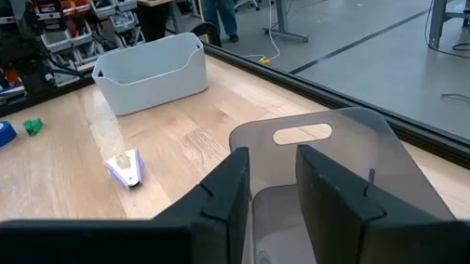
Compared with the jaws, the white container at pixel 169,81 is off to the left.
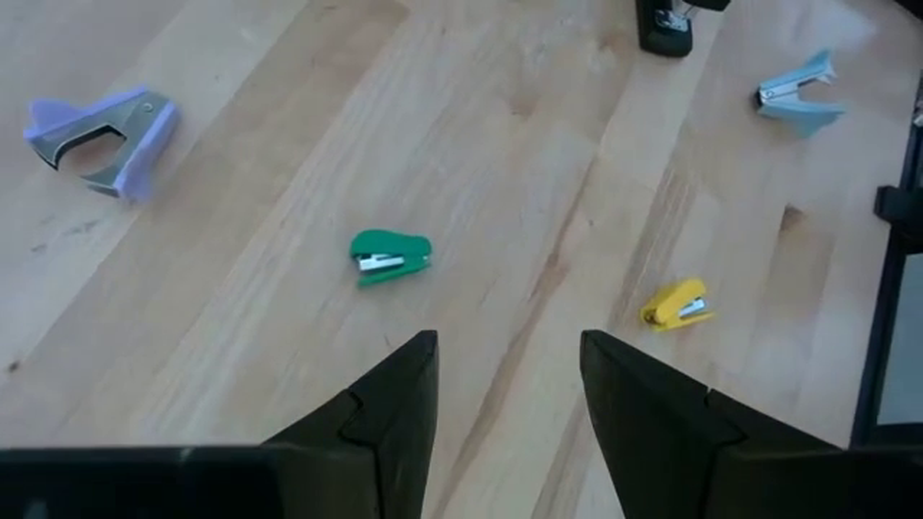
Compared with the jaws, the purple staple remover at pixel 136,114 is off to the left.
